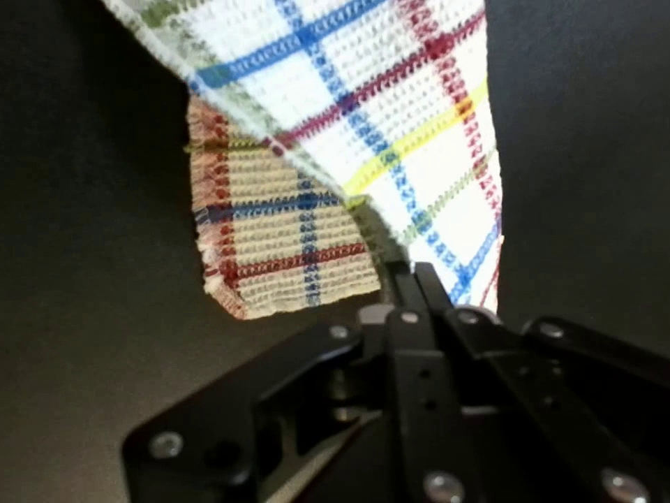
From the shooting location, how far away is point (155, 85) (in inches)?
7.87

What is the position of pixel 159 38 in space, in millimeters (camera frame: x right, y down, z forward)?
(-51, -62, 147)

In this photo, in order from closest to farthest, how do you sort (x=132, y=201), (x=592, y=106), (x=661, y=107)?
1. (x=132, y=201)
2. (x=592, y=106)
3. (x=661, y=107)

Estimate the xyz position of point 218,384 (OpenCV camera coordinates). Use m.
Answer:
(-0.024, 0.027, 0.102)

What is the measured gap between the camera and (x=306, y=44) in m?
0.16

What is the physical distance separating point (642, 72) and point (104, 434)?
1.171 feet

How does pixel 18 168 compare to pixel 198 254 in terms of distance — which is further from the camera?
pixel 198 254

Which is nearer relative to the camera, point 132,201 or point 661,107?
point 132,201

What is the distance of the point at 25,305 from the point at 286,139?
5.06 inches

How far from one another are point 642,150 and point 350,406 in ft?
0.99

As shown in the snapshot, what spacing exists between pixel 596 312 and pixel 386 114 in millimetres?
262

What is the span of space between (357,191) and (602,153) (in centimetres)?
21.9

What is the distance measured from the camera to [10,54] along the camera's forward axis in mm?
178

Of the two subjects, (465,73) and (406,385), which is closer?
(406,385)

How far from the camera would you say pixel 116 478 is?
7.6 centimetres

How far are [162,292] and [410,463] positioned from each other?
172mm

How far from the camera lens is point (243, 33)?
0.15 m

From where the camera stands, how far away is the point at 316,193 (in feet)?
0.69

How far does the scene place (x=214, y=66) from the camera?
15.0 centimetres

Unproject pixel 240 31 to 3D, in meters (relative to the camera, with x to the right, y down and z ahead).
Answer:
(-0.028, -0.065, 0.150)

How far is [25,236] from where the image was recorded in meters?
0.19

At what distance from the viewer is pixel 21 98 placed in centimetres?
18.2

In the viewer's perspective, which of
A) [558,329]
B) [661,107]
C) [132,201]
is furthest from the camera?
[661,107]
